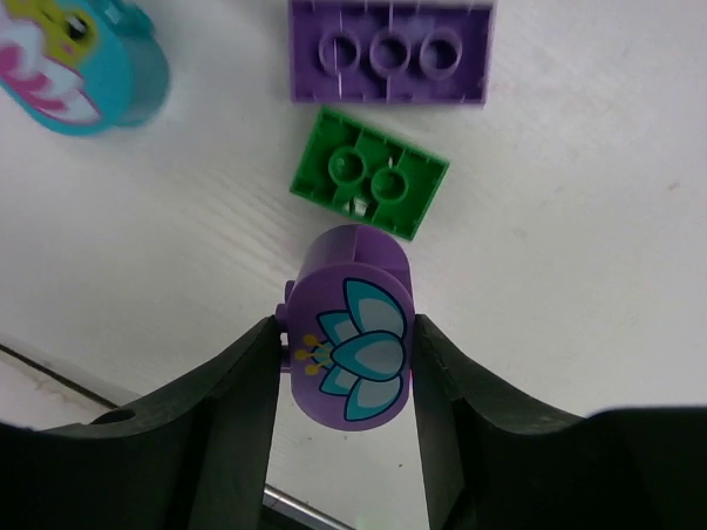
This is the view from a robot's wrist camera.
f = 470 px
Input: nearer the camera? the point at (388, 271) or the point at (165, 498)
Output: point at (165, 498)
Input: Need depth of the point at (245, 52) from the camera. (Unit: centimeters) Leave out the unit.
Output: 16.5
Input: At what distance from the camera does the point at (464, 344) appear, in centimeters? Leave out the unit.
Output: 21.1
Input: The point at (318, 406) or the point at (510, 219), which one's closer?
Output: point at (318, 406)
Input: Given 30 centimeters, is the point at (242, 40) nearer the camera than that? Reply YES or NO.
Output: YES
